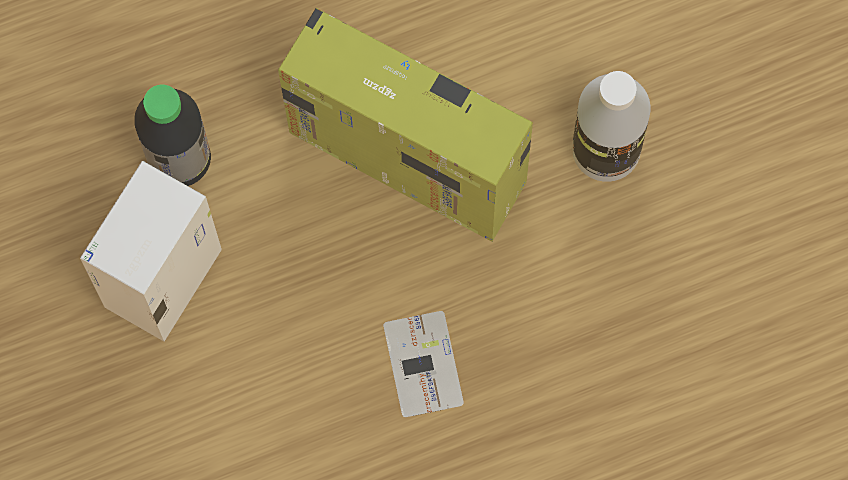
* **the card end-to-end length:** 0.09 m
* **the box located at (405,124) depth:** 2.16 m
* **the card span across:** 0.05 m
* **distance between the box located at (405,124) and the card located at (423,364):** 0.23 m
